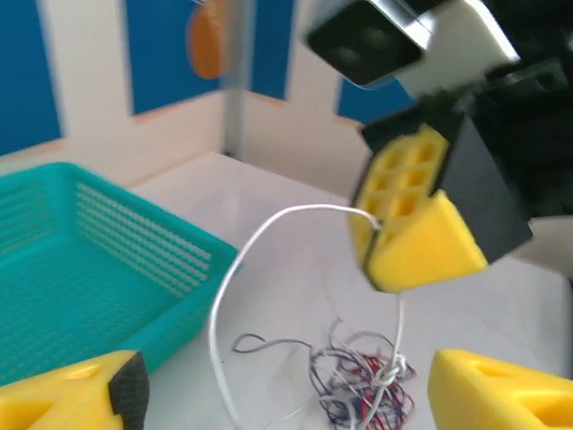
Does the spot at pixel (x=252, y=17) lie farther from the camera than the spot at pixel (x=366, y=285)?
yes

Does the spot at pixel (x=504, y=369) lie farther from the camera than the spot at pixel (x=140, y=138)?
no

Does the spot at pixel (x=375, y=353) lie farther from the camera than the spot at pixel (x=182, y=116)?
no

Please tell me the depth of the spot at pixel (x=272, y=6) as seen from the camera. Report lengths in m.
Maybe 0.807 meters.

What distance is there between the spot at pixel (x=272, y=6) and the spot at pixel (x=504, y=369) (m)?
Looks like 0.846 meters.

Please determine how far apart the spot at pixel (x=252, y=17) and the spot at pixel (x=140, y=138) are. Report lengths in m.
Straight line: 0.331 meters.

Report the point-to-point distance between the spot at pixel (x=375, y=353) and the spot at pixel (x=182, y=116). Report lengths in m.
The distance is about 0.569 meters.

